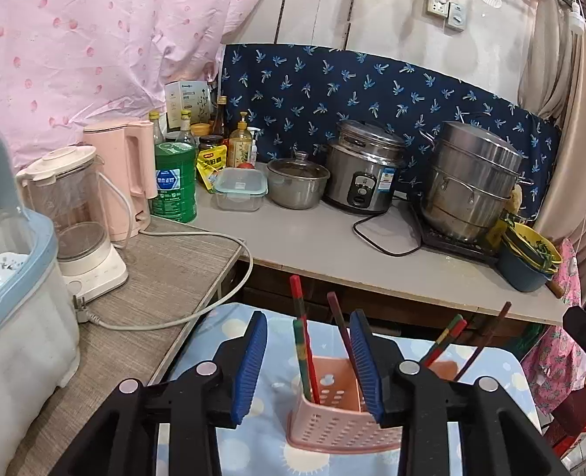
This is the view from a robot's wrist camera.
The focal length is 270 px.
How far into the scene is point (302, 456), counting from the camera in centimeters? Just the number.
26.8
How far does point (336, 177) lie from the point of view of this shot in centimeters? Just the number.
79.5
quick q: point (226, 156) farther from cam than point (84, 179)?
Yes.
Please tell me the depth of point (387, 38) as seen from the camera. Give it in centimeters. Just the number.
81.6
